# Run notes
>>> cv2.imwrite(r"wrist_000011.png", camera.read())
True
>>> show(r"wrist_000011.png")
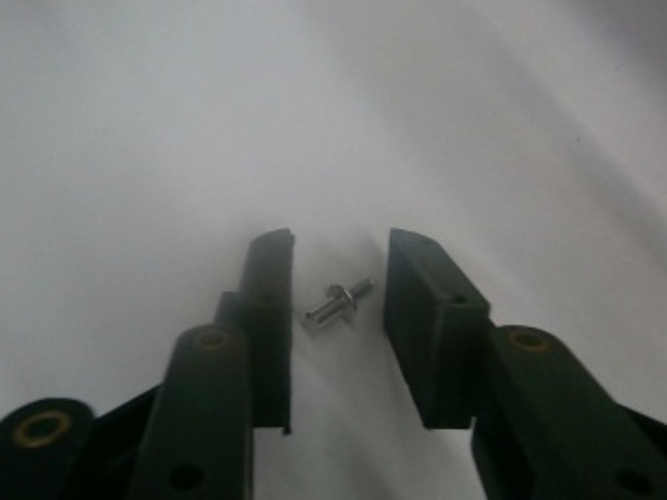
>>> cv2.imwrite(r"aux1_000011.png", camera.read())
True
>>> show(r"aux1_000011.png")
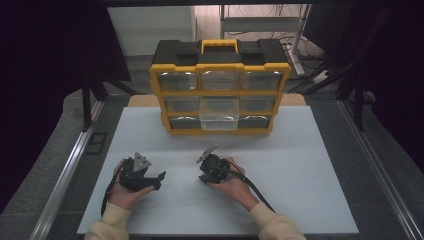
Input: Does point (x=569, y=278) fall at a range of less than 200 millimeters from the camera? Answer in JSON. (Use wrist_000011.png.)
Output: {"result": true}
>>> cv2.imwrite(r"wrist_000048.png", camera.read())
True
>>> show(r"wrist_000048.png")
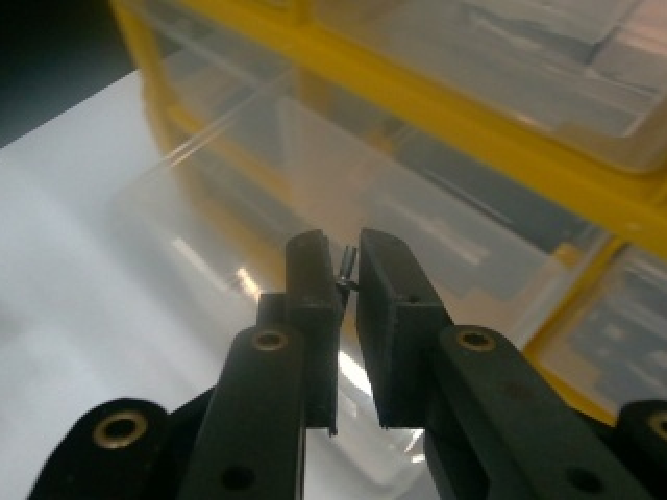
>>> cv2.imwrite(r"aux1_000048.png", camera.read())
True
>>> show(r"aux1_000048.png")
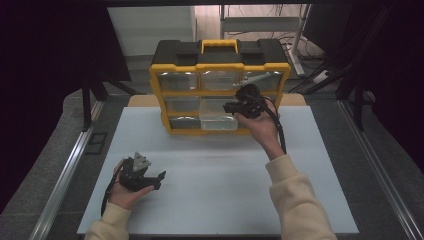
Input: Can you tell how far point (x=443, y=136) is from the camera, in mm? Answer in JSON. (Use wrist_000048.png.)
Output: {"result_mm": 141}
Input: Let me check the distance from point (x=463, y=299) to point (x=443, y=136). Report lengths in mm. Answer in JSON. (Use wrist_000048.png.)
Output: {"result_mm": 76}
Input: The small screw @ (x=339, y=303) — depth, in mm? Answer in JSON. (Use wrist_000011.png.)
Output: {"result_mm": 109}
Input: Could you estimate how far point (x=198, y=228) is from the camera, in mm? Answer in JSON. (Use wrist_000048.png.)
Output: {"result_mm": 374}
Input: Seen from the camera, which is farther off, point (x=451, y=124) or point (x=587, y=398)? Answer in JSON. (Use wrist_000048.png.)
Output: {"result": "point (x=587, y=398)"}
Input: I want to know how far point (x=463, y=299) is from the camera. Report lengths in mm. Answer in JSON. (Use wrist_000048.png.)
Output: {"result_mm": 190}
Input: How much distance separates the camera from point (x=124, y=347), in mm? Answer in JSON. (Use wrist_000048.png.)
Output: {"result_mm": 317}
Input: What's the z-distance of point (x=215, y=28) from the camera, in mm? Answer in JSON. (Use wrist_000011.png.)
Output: {"result_mm": 129}
